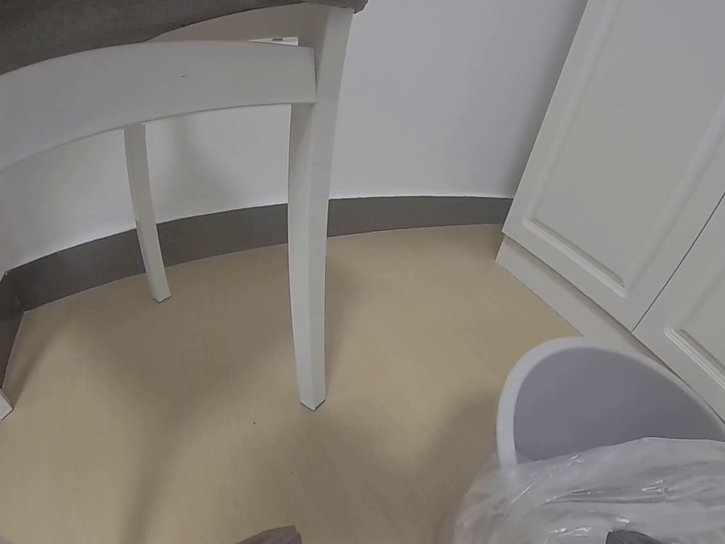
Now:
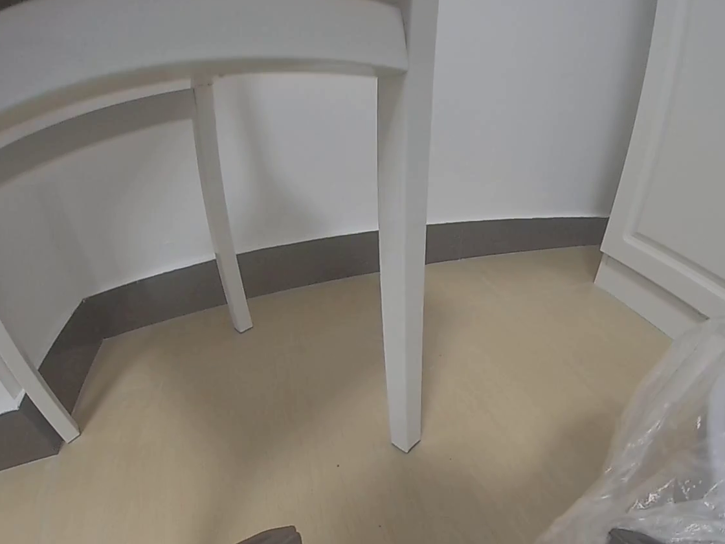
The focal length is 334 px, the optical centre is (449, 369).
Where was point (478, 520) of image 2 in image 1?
[375, 466]
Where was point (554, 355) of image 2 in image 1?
[449, 326]
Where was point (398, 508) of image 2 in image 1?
[308, 458]
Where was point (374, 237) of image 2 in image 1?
[284, 213]
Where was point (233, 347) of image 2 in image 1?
[152, 317]
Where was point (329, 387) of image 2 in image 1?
[244, 354]
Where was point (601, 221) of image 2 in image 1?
[506, 202]
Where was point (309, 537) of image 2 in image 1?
[233, 486]
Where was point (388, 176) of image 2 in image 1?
[297, 185]
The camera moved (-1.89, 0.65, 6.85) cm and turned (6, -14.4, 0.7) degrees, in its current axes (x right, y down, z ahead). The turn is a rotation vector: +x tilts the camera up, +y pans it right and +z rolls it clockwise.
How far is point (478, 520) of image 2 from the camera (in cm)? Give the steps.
Same point in image 1: (375, 466)
Lens distortion: too large to triangulate
Depth by eye ≈ 31.8 cm
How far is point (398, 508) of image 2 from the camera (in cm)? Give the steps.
Same point in image 1: (308, 458)
Lens distortion: too large to triangulate
Depth by eye ≈ 32.2 cm
